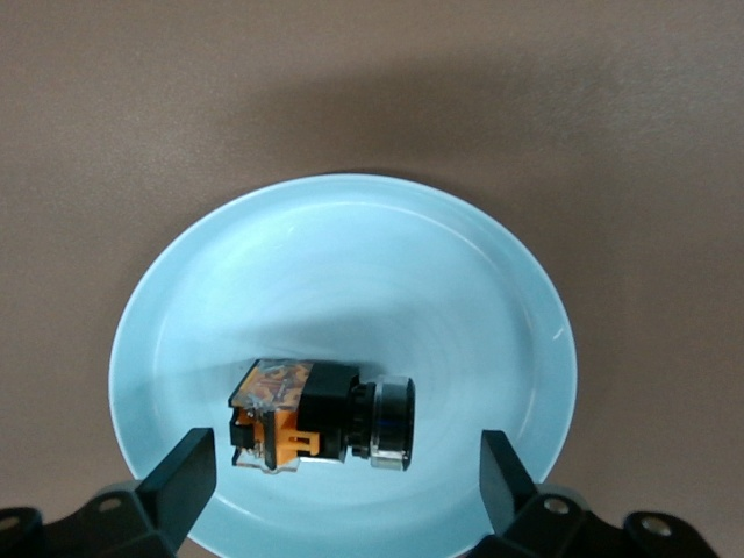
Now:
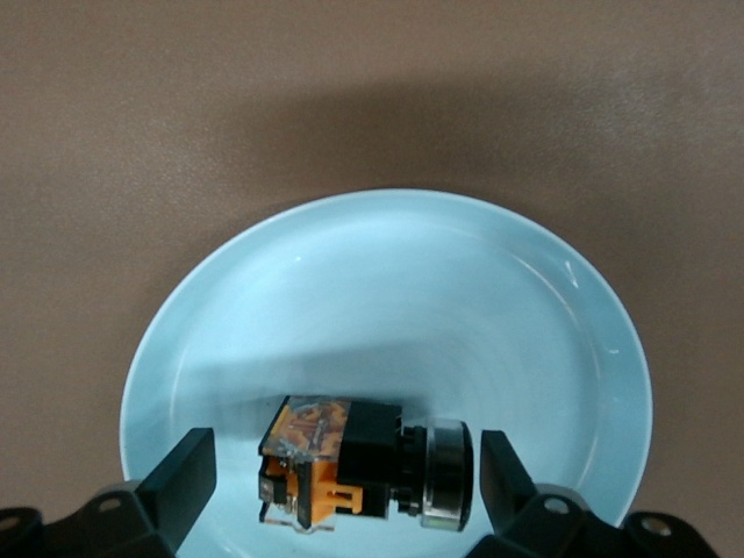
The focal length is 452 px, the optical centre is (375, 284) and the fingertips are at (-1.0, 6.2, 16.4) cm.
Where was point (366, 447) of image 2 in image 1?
[322, 399]
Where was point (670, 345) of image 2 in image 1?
[596, 311]
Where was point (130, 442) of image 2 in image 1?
[119, 405]
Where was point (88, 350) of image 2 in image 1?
[79, 323]
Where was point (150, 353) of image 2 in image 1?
[132, 325]
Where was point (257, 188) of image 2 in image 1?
[224, 175]
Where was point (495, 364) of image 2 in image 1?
[442, 329]
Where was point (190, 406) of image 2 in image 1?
[171, 371]
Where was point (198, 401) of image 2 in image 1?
[178, 366]
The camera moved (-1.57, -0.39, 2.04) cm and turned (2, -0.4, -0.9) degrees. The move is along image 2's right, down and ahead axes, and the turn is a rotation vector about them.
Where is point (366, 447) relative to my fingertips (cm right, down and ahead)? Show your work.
In image 1: (322, 399)
Lens distortion: small
Without the rotation = (322, 399) rotated by (-2, 0.4, 0.9) degrees = (323, 415)
Shift in x = 323 - 366 = -43 px
Pixels from centre = 323 - 375 = -52 px
Depth = (focal length * move right - pixels from centre * move ahead) / shift = (452 * (-1.57) - (-52) * 2.04) / (-43) = (-709.64 - (-106.08)) / (-43) = -603.56 / (-43) = 14.0 cm
Right of the camera = (x - centre x) * depth / focal length = (366 - 375) * 14.0 / 452 = -0.3 cm
Down from the camera = (y - centre y) * depth / focal length = (447 - 284) * 14.0 / 452 = 5.0 cm
From the fingertips = (right, down, depth) - fingertips = (-0.3, 5.0, 14.0) - (-1.0, 6.2, 16.4) = (0.7, -1.2, -2.4) cm
Would the fingertips close on that exact spot? maybe
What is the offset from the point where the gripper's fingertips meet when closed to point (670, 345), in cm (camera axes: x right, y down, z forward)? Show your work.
In image 1: (596, 311)
Lens distortion: small
Without the rotation = (596, 311) rotated by (-2, 0.4, 0.9) degrees = (600, 331)
Shift in x = 600 - 670 = -70 px
Pixels from centre = 600 - 375 = 225 px
Depth = (focal length * move right - pixels from centre * move ahead) / shift = (452 * (-1.57) - 225 * 2.04) / (-70) = (-709.64 - 459) / (-70) = -1168.64 / (-70) = 16.7 cm
Right of the camera = (x - centre x) * depth / focal length = (670 - 375) * 16.7 / 452 = 10.9 cm
Down from the camera = (y - centre y) * depth / focal length = (345 - 284) * 16.7 / 452 = 2.3 cm
From the fingertips = (right, down, depth) - fingertips = (10.9, 2.3, 16.7) - (-1.0, 6.2, 16.4) = (11.9, -3.9, 0.3) cm
Would the fingertips close on that exact spot? no
